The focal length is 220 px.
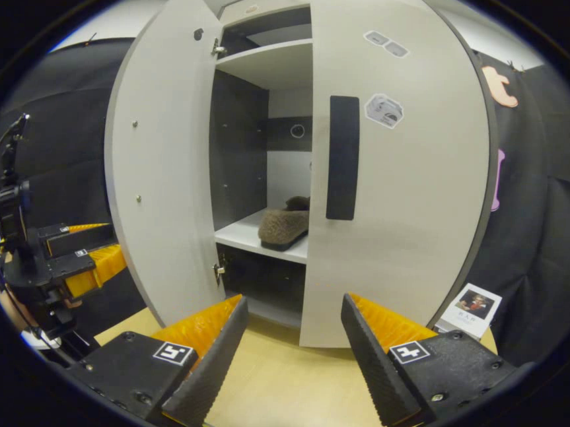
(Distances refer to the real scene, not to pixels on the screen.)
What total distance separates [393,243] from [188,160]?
1.425ft

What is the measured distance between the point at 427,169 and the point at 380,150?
7.5cm

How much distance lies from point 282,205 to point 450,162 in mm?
589

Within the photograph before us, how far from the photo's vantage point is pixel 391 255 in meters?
0.29

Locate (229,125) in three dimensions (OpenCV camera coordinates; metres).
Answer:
(-0.151, -0.269, 0.515)

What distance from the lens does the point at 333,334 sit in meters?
0.39

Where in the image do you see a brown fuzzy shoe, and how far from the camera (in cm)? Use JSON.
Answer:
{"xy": [283, 226], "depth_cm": 44.2}

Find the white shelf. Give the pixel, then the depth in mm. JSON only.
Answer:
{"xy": [242, 237], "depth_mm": 531}

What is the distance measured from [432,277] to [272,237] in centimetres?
32.7

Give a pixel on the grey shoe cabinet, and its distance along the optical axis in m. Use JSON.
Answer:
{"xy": [401, 192], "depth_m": 0.257}

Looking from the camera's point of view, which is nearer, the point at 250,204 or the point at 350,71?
the point at 350,71

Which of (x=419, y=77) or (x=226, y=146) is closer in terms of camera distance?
(x=419, y=77)

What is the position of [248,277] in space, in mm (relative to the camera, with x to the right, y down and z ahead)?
(-119, 235, 653)

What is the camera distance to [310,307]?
381 mm

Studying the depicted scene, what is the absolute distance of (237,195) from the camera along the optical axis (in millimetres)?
595

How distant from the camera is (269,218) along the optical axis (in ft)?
1.45

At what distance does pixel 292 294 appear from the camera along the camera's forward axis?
1.888 ft

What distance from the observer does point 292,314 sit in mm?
486

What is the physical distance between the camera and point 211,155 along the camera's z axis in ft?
1.56

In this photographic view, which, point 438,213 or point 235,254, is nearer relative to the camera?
point 438,213
